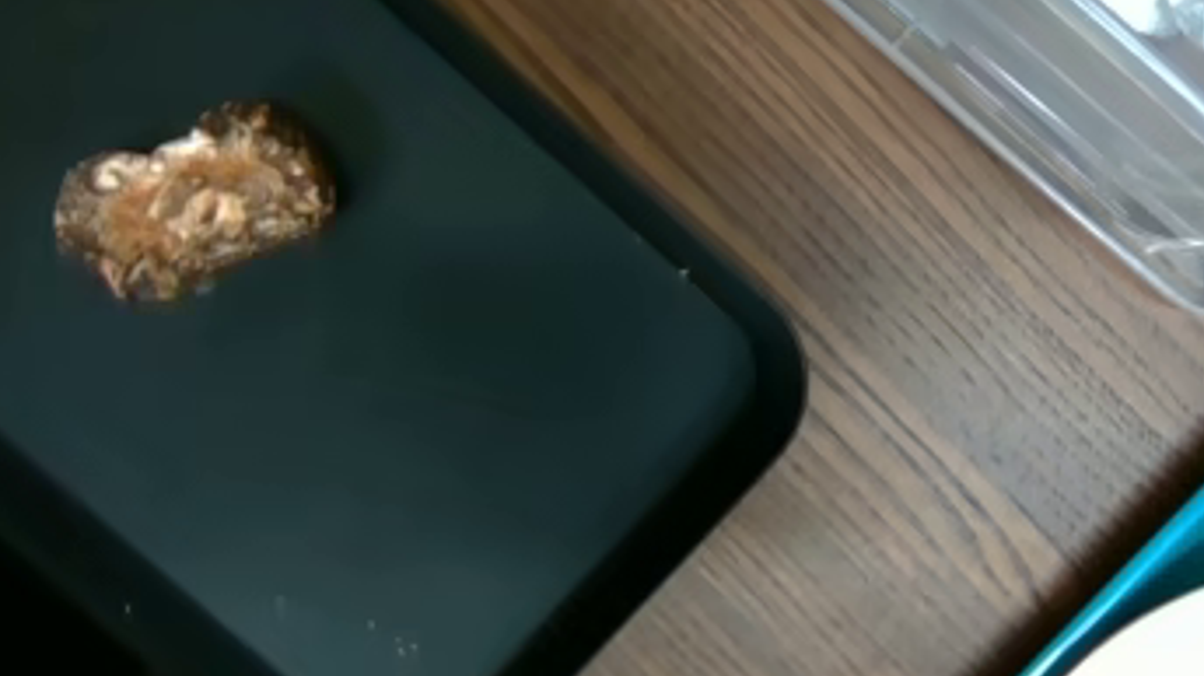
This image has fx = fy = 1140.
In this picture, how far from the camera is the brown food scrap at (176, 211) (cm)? 27.2 centimetres
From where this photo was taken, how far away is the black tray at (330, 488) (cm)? 29.6 centimetres
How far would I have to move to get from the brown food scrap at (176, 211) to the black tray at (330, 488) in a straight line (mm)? 79 millimetres
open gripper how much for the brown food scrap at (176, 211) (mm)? 32 millimetres
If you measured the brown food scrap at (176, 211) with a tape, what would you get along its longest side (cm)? 6.5 centimetres
